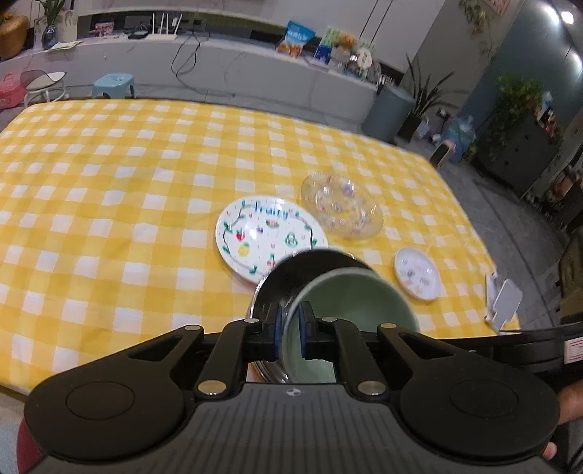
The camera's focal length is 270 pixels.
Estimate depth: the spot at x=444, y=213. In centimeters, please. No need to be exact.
57
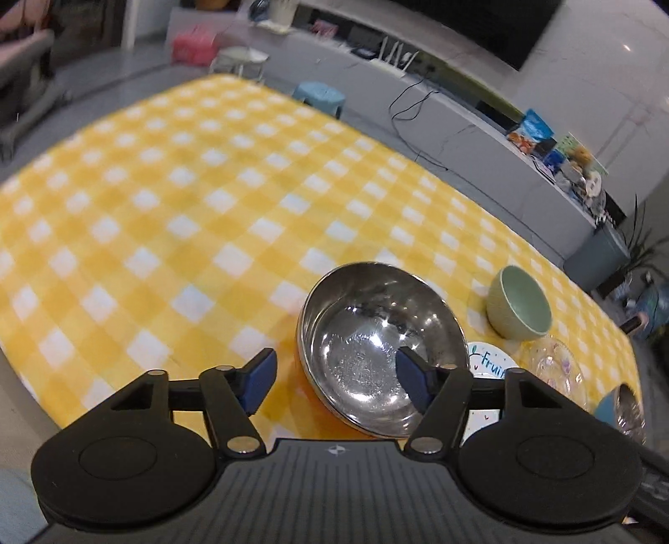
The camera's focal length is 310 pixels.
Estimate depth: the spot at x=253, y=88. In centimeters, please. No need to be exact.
50
